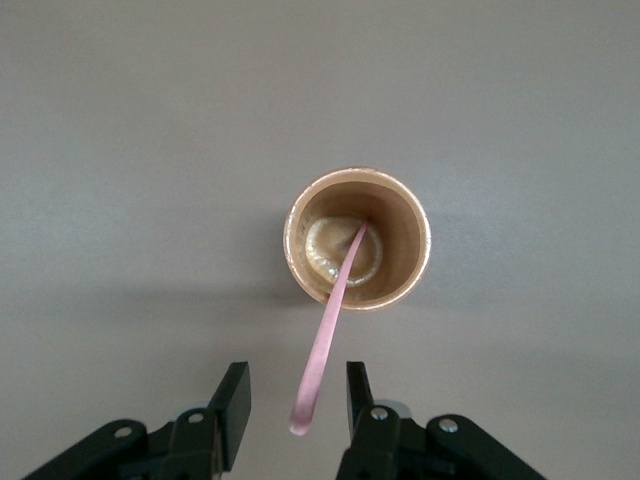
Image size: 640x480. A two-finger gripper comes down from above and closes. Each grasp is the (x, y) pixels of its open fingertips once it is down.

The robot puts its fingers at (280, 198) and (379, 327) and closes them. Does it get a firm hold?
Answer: Yes

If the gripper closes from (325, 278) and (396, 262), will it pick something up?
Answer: No

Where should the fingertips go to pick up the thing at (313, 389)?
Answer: [[281, 278], [441, 257]]

